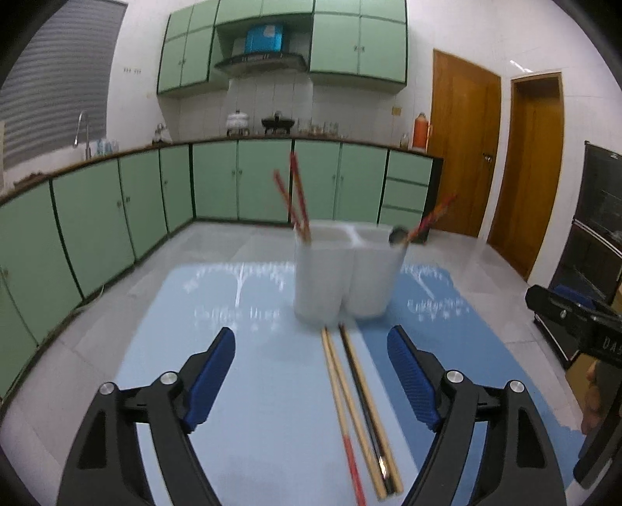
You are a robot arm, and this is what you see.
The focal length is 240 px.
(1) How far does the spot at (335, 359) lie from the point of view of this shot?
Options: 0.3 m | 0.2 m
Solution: 0.3 m
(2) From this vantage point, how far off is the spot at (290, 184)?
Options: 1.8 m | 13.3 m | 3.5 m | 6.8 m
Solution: 1.8 m
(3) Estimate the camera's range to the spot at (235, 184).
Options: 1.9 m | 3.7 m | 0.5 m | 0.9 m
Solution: 1.9 m
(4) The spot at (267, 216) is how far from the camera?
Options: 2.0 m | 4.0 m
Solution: 2.0 m
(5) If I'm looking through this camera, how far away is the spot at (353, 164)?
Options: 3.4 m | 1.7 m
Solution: 1.7 m
